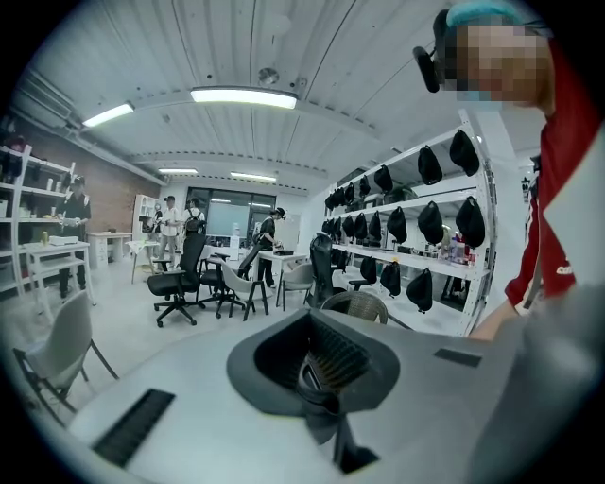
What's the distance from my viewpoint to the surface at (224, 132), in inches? Approximately 84.4 in
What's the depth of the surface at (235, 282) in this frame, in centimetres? Approximately 126.9 cm
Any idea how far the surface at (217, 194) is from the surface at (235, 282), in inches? Approximately 191.5 in
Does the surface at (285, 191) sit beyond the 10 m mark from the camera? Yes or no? No
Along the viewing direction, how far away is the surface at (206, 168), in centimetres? Approximately 364.1 cm
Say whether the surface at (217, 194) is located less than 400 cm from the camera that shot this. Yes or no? No
